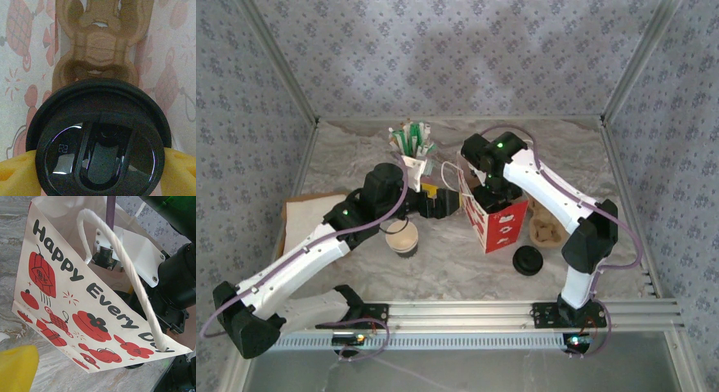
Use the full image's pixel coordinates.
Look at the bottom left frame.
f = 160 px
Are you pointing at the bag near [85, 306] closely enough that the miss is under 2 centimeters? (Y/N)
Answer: N
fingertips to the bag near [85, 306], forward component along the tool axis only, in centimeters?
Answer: Around 9.6 centimeters to go.
